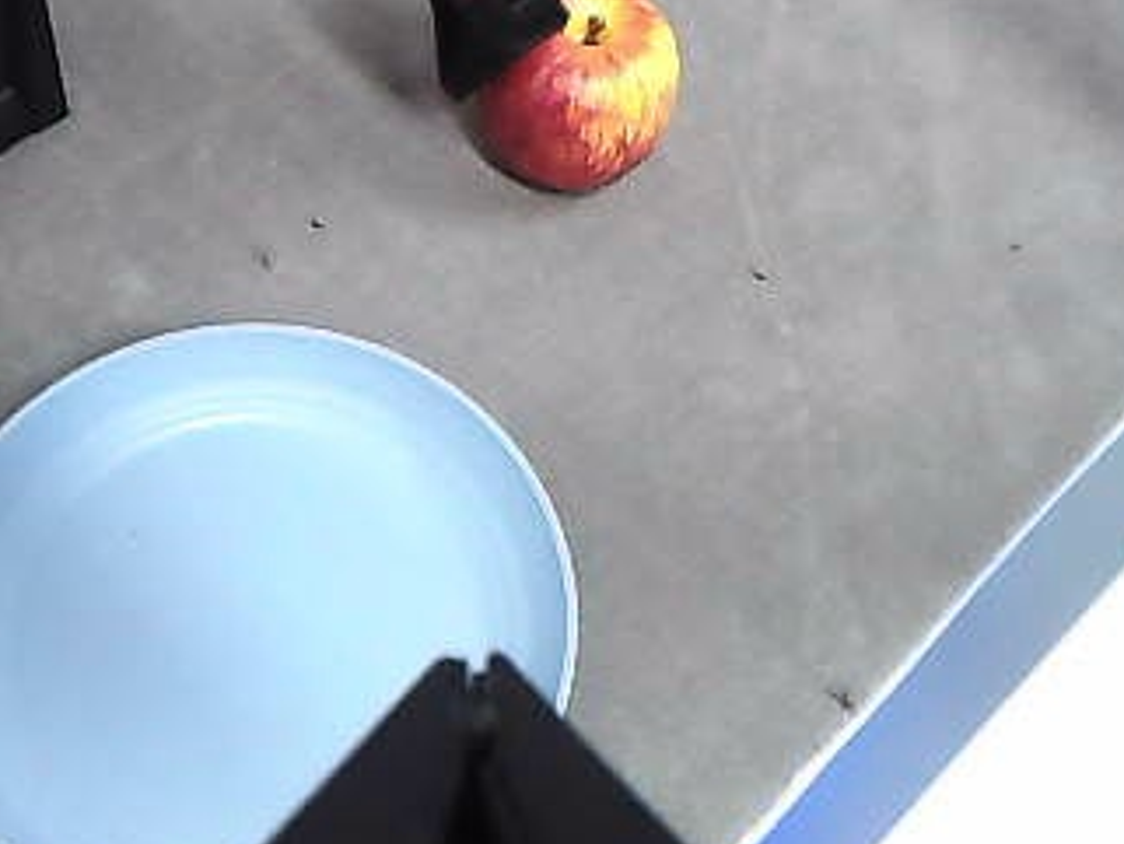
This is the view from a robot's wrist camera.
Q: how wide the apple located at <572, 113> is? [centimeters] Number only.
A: 7.7
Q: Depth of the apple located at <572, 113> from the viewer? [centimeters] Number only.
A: 56.2
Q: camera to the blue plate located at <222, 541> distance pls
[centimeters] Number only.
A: 51.0
